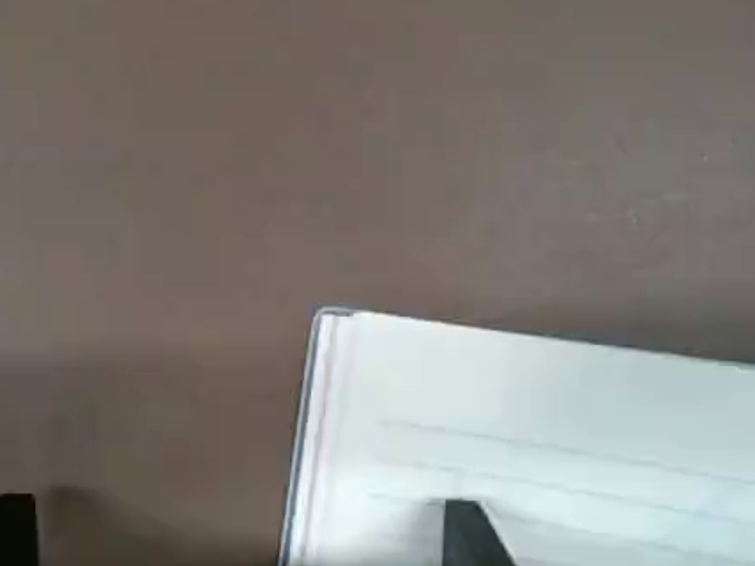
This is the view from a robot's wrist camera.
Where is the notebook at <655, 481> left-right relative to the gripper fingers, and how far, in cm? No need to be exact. Right 9 centimetres.
